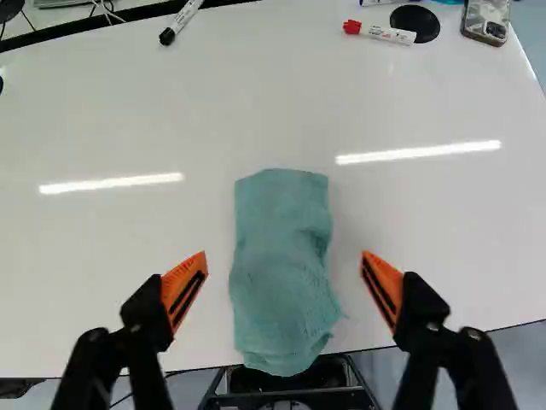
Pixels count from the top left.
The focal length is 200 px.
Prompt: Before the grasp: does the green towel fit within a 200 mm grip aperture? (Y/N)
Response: Y

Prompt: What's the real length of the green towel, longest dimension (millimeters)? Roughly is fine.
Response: ~247 mm

